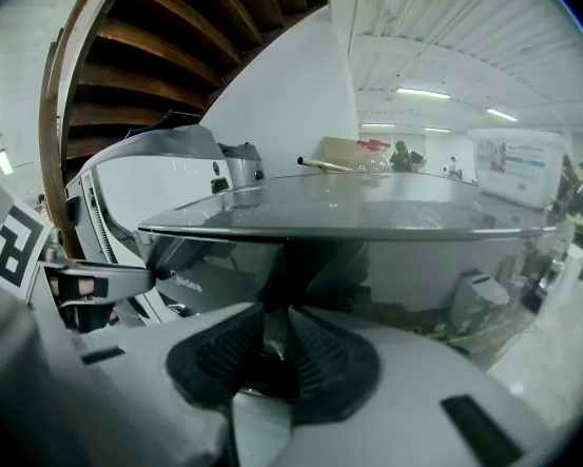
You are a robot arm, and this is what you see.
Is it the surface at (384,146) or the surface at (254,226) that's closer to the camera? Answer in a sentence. Of the two, the surface at (384,146) and the surface at (254,226), the one nearest the camera is the surface at (254,226).
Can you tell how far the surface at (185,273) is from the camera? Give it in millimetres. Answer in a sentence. The camera's distance to the surface at (185,273) comes out to 124mm.
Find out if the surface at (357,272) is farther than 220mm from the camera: No
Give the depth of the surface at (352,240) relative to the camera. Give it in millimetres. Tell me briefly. The camera is separated from the surface at (352,240) by 88mm.
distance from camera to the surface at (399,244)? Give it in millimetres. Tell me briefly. The surface at (399,244) sits 83mm from the camera.
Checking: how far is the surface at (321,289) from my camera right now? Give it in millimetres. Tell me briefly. The surface at (321,289) lies at roughly 100mm from the camera.
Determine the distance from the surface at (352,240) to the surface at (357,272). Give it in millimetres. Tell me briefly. The surface at (352,240) and the surface at (357,272) are 21mm apart.
